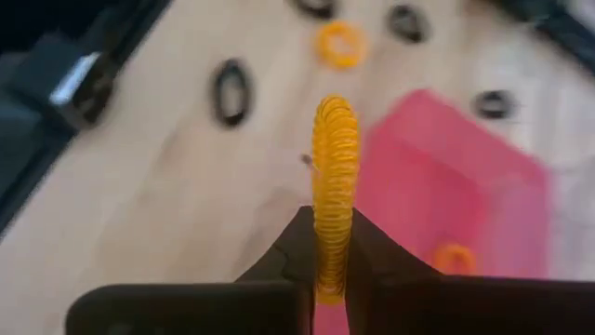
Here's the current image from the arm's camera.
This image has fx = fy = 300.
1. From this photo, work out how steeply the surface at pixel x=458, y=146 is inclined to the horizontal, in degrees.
83
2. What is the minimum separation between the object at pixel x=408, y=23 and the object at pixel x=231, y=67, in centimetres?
19.5
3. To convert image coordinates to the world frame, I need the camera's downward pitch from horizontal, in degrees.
66
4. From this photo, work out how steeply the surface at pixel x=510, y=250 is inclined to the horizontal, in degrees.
87
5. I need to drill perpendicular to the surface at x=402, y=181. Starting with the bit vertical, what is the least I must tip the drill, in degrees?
1
